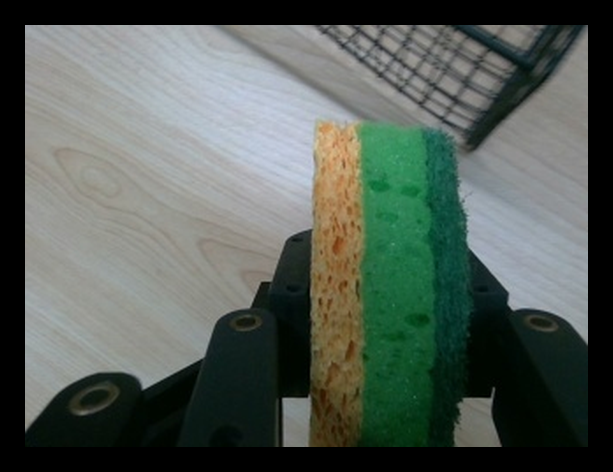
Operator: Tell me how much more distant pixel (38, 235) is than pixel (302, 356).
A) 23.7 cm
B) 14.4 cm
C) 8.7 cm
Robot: B
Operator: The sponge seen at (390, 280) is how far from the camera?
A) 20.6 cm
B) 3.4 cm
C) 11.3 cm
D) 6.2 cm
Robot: D
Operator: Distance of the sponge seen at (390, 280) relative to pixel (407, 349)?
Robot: 1.1 cm.
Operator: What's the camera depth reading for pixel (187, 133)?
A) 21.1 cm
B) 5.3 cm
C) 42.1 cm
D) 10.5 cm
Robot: A
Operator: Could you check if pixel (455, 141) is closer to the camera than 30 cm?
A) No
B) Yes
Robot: B
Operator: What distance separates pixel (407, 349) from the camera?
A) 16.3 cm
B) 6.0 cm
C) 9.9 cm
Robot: B
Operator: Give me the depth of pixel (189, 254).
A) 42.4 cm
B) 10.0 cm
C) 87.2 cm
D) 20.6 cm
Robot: D
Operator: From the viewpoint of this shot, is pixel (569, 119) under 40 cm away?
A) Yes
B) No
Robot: A
